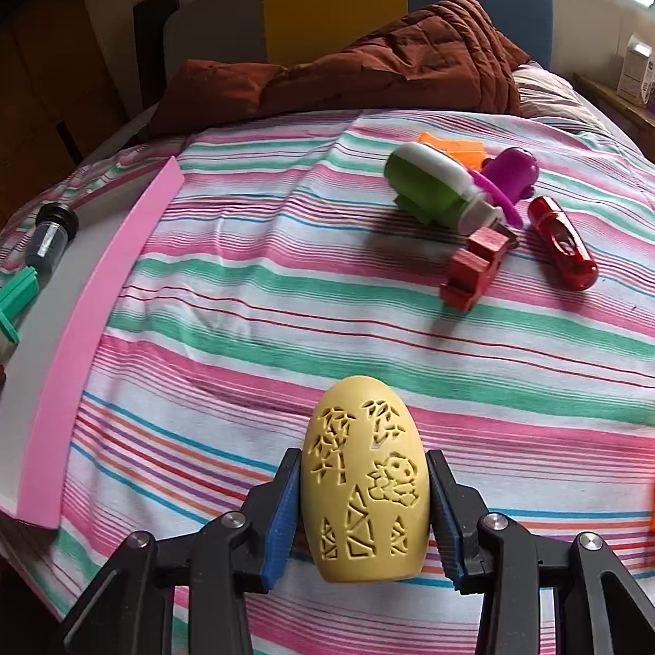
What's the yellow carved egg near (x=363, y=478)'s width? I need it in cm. 4.1 centimetres
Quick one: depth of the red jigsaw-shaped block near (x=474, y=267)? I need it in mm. 137 millimetres
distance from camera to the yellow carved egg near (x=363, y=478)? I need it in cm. 9.6 centimetres
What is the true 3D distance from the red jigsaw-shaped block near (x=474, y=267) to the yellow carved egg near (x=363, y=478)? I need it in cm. 10.1 centimetres
